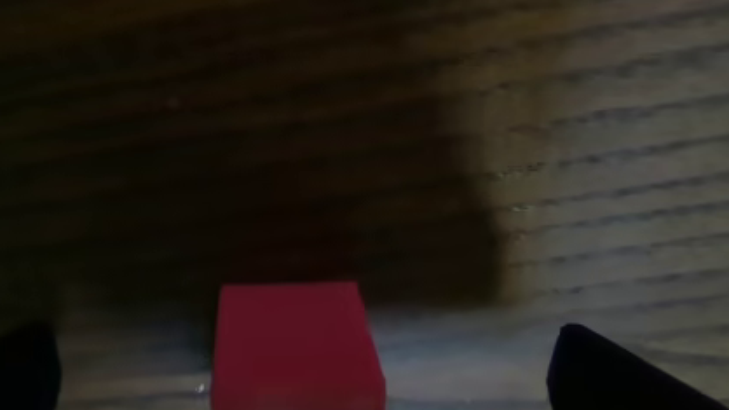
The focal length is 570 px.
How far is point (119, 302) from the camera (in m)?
0.104
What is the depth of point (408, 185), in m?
0.100
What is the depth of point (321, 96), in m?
0.093
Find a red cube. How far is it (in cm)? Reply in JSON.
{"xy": [299, 384], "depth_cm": 7.8}
